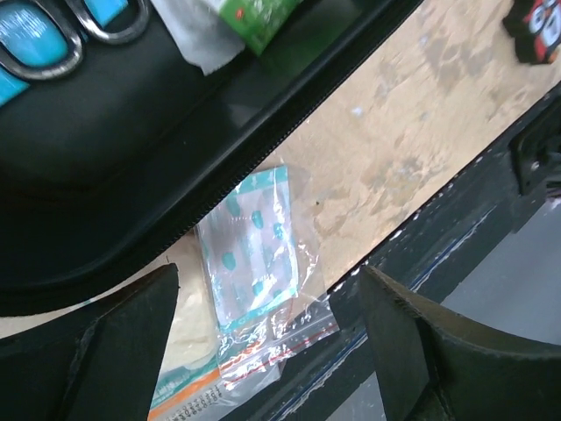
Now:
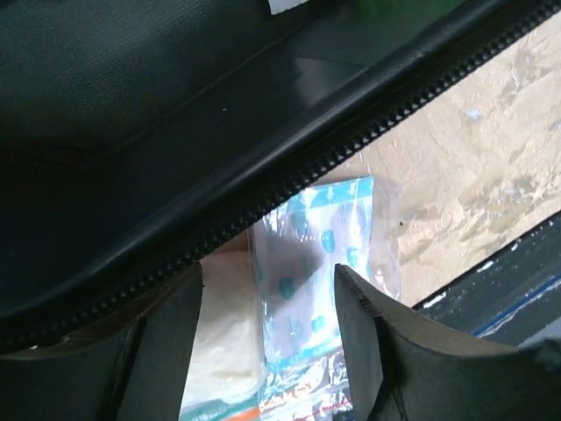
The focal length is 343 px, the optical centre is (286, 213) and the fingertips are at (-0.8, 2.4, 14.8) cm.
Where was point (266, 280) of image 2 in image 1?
[211, 255]
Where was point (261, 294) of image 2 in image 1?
[208, 268]
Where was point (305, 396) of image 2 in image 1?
[255, 350]
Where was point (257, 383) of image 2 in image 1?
[214, 348]
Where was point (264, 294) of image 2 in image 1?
[211, 267]
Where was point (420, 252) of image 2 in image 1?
[339, 226]
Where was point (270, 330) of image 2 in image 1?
[219, 297]
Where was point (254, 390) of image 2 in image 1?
[212, 354]
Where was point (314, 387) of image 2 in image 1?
[261, 342]
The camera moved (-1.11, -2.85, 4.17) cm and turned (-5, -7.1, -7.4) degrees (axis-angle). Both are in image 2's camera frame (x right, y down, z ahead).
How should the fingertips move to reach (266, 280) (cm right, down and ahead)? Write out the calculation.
Same point in image 1: (211, 255)
Lens distortion: small
Corrected for the turn = (211, 255) rotated by (5, 7.1, 7.4) degrees = (252, 217)
Disparity in y = 217 - 280 = -63 px
Pixels from centre = 217 - 213 = 4 px
Depth = (focal length * move down - pixels from centre * move ahead) / disparity = (343 * (-2.85) - 4 * 4.17) / (-63) = (-977.55 - 16.68) / (-63) = -994.23 / (-63) = 15.8 cm
Right of the camera = (x - centre x) * depth / focal length = (266 - 286) * 15.8 / 343 = -0.9 cm
Down from the camera = (y - centre y) * depth / focal length = (280 - 213) * 15.8 / 343 = 3.1 cm
From the fingertips = (right, down, depth) - fingertips = (-0.9, 3.1, 15.8) - (-0.8, 2.4, 14.8) = (-0.1, 0.7, 1.0) cm
If I closed now, would that point be between the fingertips? maybe
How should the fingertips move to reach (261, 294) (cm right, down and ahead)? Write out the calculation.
Same point in image 1: (208, 268)
Lens distortion: small
Corrected for the turn = (208, 268) rotated by (5, 7.1, 7.4) degrees = (248, 229)
Disparity in y = 229 - 294 = -65 px
Pixels from centre = 229 - 213 = 16 px
Depth = (focal length * move down - pixels from centre * move ahead) / disparity = (343 * (-2.85) - 16 * 4.17) / (-65) = (-977.55 - 66.72) / (-65) = -1044.27 / (-65) = 16.1 cm
Right of the camera = (x - centre x) * depth / focal length = (261 - 286) * 16.1 / 343 = -1.2 cm
Down from the camera = (y - centre y) * depth / focal length = (294 - 213) * 16.1 / 343 = 3.8 cm
From the fingertips = (right, down, depth) - fingertips = (-1.2, 3.8, 16.1) - (-0.8, 2.4, 14.8) = (-0.4, 1.4, 1.3) cm
If I closed now, would that point be between the fingertips? maybe
